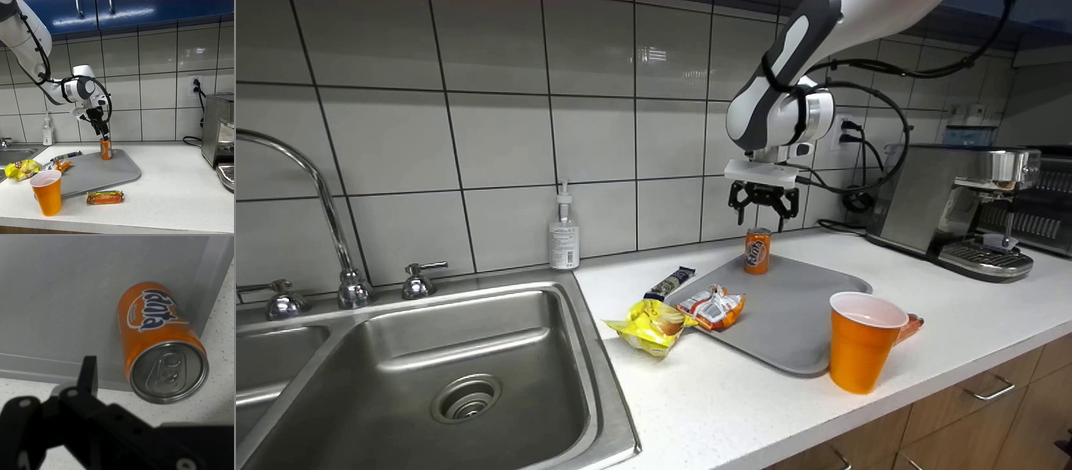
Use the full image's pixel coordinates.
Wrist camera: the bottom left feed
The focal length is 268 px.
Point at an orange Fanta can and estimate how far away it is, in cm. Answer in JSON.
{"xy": [147, 330], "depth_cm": 18.1}
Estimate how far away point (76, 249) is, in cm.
23.5
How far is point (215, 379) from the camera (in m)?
0.327
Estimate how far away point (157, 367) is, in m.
0.177
